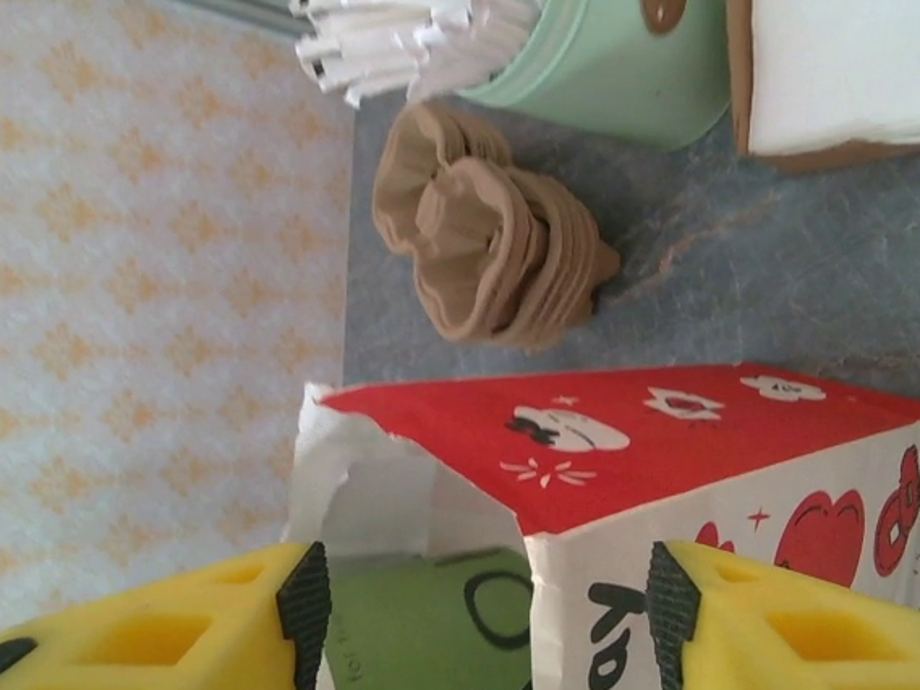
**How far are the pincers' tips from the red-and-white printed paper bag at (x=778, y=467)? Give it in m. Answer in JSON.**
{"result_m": 0.117}

